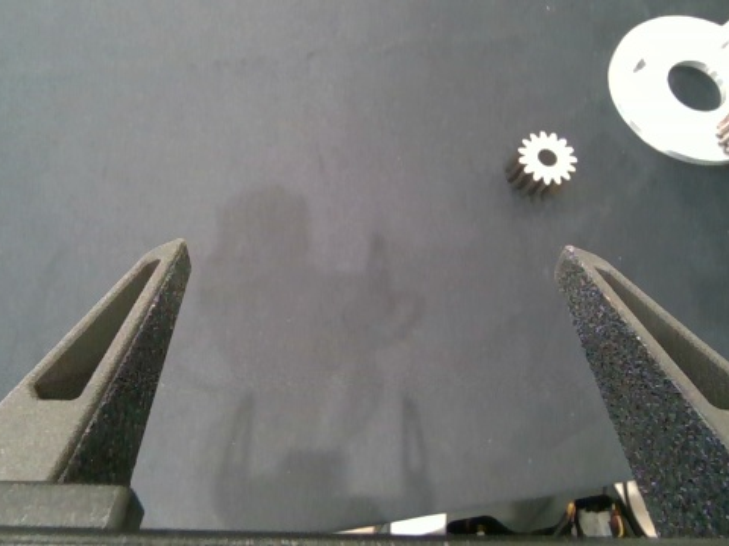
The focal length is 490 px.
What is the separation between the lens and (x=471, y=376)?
1.104 ft

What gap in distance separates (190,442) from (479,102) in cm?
33.3

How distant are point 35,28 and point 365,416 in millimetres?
397

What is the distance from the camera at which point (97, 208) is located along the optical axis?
338mm

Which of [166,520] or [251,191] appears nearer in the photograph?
[166,520]

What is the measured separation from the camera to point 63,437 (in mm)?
67

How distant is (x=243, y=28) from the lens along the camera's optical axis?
0.399 meters

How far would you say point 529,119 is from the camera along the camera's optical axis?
0.405m

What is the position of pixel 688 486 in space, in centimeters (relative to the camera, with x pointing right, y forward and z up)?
(5.2, 8.2, -3.4)

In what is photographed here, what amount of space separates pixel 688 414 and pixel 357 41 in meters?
0.396

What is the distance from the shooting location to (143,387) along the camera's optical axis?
0.091 m

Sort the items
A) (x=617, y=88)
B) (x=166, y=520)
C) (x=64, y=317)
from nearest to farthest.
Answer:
(x=166, y=520)
(x=64, y=317)
(x=617, y=88)

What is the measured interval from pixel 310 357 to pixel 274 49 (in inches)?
9.92

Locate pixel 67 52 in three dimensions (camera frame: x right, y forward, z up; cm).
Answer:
(-23.6, 37.3, 17.6)

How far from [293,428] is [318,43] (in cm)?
30.4

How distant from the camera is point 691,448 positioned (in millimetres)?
81

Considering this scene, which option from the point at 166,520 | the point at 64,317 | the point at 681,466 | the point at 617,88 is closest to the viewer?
the point at 681,466

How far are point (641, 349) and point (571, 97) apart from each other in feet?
1.243

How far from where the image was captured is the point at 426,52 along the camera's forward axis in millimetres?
414

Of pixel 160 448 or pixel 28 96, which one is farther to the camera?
pixel 28 96

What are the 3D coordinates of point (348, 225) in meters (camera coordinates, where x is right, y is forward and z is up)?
(-0.012, 0.358, 0.035)

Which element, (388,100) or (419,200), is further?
(388,100)

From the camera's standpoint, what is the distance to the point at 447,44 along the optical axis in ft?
1.375
